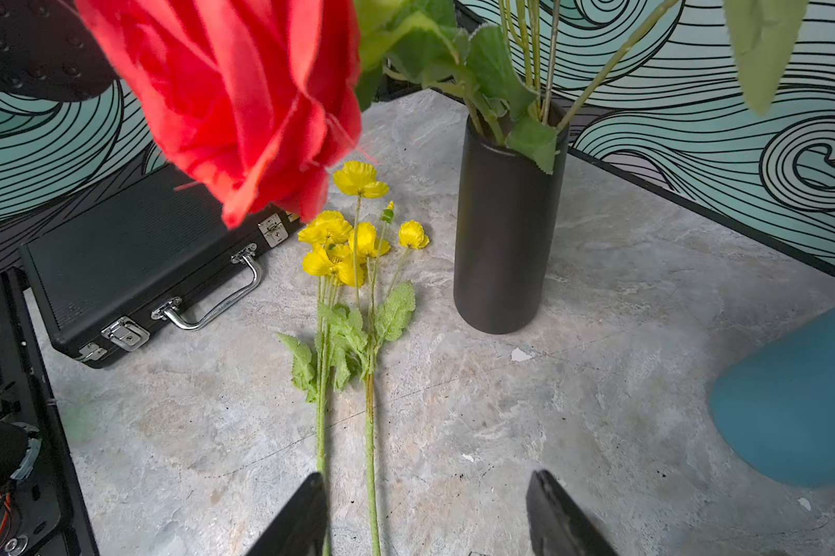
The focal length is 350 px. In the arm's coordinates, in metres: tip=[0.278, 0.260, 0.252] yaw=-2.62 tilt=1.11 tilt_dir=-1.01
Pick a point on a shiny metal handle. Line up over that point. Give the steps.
Shiny metal handle: at (170, 309)
Where the gripper would land: (439, 547)
Offset right in the picture: about -0.315 m
Offset up in the picture: about 0.213 m
Picture right, in the arm's axes = (cos(yaw), sin(yaw)) = (cos(-2.62), sin(-2.62)) = (-0.867, -0.498)
Picture up, in the arm's axes = (-sin(yaw), cos(yaw)) = (0.498, -0.867)
Move = offset right * picture right + offset up * picture up = -0.315 * (-0.867, -0.498) + 0.213 * (0.498, -0.867) = (0.379, -0.028) m
Goal = tip + move = (0.278, 0.260) + (0.379, -0.028) = (0.657, 0.232) m
Length of the move = sqrt(0.379^2 + (-0.028)^2) = 0.380 m
Already lined up (within 0.02 m)? 0.380 >= 0.02, so no
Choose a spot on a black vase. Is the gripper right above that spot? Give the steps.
Black vase: at (510, 195)
Where the gripper would land: (439, 547)
Offset right in the picture: about 0.059 m
Offset up in the picture: about 0.191 m
Picture right, in the arm's axes = (cos(yaw), sin(yaw)) = (cos(-2.62), sin(-2.62)) = (-0.867, -0.498)
Picture up, in the arm's axes = (-sin(yaw), cos(yaw)) = (0.498, -0.867)
Move = offset right * picture right + offset up * picture up = 0.059 * (-0.867, -0.498) + 0.191 * (0.498, -0.867) = (0.044, -0.195) m
Goal = tip + move = (0.278, 0.260) + (0.044, -0.195) = (0.322, 0.065) m
Length of the move = sqrt(0.044^2 + (-0.195)^2) = 0.200 m
Lined up (within 0.02 m)? 0.200 >= 0.02, so no
